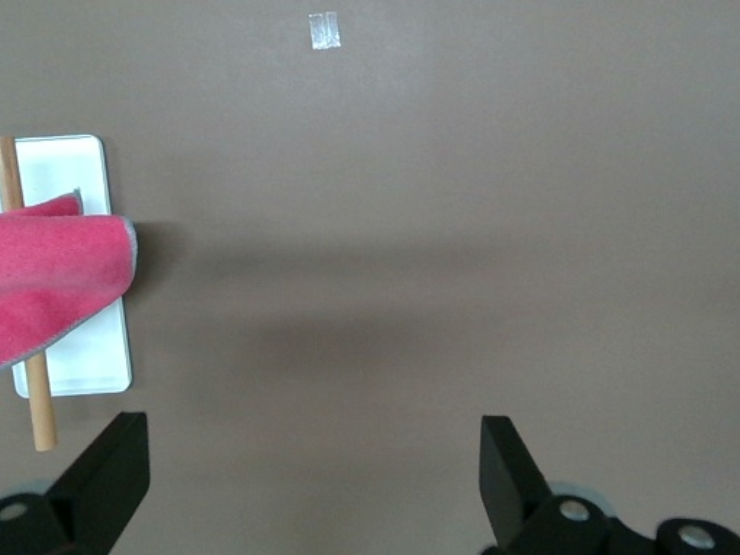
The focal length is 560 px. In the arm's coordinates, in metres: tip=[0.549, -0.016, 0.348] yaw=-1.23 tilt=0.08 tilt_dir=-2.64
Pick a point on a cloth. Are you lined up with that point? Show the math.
Cloth: at (0, 287)
Where the gripper would land: (336, 217)
Gap right in the picture ~ -0.230 m
Gap up in the picture ~ -0.023 m
Picture right, in the arm's axes = (cos(yaw), sin(yaw)) = (cos(-1.23), sin(-1.23)) = (0.334, -0.942)
Picture up, in the arm's axes = (-sin(yaw), cos(yaw)) = (0.942, 0.334)
Move = gap right * picture right + gap up * picture up = -0.230 * (0.334, -0.942) + (-0.023) * (0.942, 0.334) = (-0.098, 0.209) m
Target = tip + move = (0.549, -0.016) + (-0.098, 0.209) = (0.451, 0.193) m
Length of the move = sqrt((-0.098)**2 + 0.209**2) = 0.231 m
Lined up (within 0.02 m)? 0.231 >= 0.02, so no
